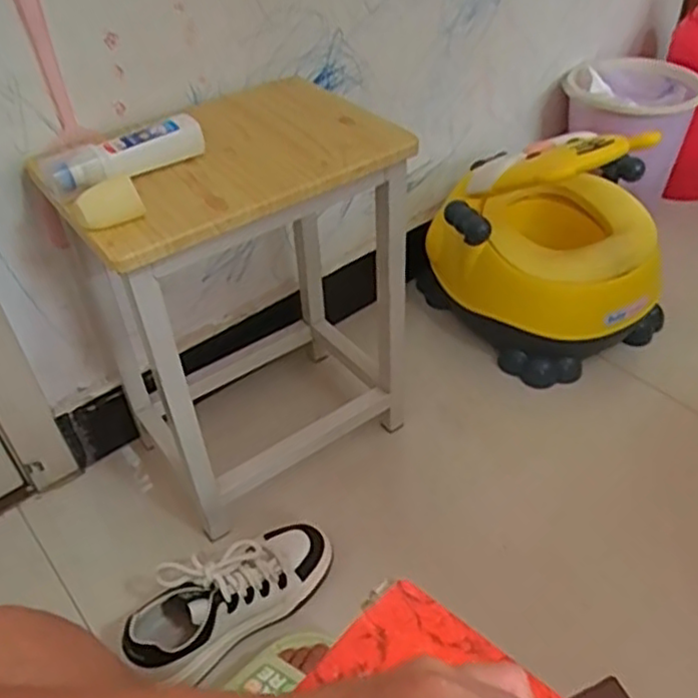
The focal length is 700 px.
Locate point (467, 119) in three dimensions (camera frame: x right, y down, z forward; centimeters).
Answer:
(19.4, -37.4, 114.7)

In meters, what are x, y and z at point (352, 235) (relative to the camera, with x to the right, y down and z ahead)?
(0.005, -0.174, 1.075)

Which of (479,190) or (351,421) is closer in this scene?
(351,421)

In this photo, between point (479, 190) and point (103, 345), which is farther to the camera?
point (479, 190)

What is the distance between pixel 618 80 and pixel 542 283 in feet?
1.740

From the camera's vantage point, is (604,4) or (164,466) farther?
(604,4)

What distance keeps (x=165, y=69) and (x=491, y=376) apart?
0.645 metres

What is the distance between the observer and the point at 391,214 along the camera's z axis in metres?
0.754

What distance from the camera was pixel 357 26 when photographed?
0.889 metres

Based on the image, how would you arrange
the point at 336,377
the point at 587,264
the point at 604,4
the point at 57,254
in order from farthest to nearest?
the point at 604,4 > the point at 336,377 > the point at 587,264 > the point at 57,254

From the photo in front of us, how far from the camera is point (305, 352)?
1078 mm

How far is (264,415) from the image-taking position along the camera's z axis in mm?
1108

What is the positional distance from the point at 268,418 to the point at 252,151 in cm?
50.0

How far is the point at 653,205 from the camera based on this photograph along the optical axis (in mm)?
1323

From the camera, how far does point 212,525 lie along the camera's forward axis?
0.871 metres

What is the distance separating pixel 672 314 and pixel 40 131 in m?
1.002

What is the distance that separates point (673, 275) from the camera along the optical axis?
4.256 feet

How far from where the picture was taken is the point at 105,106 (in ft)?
2.412

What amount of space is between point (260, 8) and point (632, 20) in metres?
0.869

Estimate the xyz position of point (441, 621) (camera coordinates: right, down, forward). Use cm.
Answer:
(4.5, 13.1, 33.9)

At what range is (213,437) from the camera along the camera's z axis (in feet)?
3.551

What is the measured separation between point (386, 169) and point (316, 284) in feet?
1.186

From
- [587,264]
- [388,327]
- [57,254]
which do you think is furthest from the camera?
[587,264]
